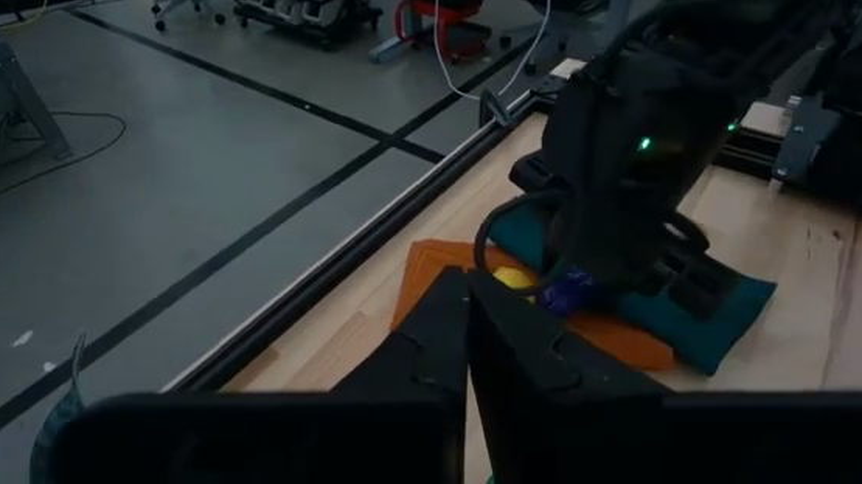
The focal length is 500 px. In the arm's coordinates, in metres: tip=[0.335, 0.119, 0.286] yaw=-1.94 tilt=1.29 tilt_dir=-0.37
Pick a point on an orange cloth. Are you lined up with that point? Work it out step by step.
Orange cloth: at (612, 335)
Going straight down, the gripper lands: below the picture
Error right in the picture ≈ 0.146 m
Error up in the picture ≈ 0.201 m
Picture right, in the arm's axes = (cos(yaw), sin(yaw)) = (cos(-1.94), sin(-1.94)) = (-0.361, -0.933)
Picture up, in the arm's axes = (-sin(yaw), cos(yaw)) = (0.933, -0.361)
Move = error right * picture right + error up * picture up = 0.146 * (-0.361, -0.933) + 0.201 * (0.933, -0.361) = (0.135, -0.209) m
New position = tip + move = (0.335, 0.119) + (0.135, -0.209) = (0.470, -0.090) m
Length of the move = sqrt(0.135^2 + (-0.209)^2) = 0.249 m
Lined up (within 0.02 m)? 0.249 >= 0.02, so no
